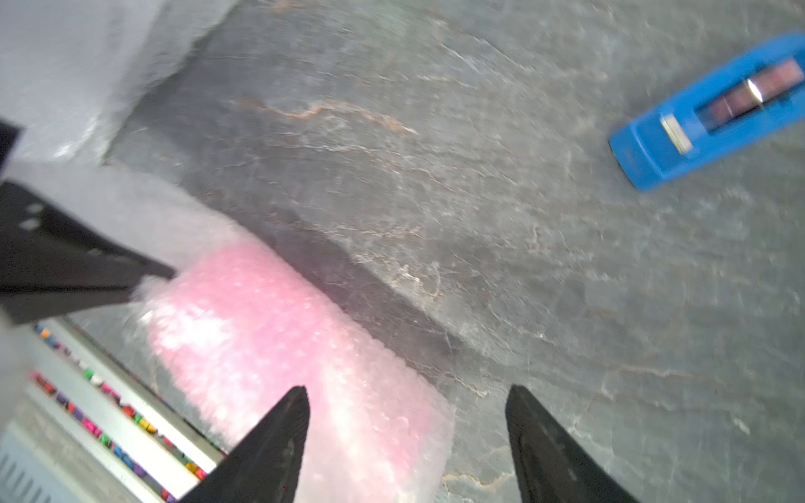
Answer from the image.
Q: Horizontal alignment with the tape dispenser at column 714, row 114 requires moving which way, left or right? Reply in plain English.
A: To grasp the tape dispenser at column 714, row 114, the jaws have to slide right.
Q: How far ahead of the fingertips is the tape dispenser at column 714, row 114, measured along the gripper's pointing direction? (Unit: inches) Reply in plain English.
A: The gripper's remaining advance to be level with the tape dispenser at column 714, row 114 is 6.2 in.
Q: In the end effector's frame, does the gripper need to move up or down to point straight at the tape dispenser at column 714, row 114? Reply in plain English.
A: In the tool frame, pointing straight at the tape dispenser at column 714, row 114 requires the gripper to move up.
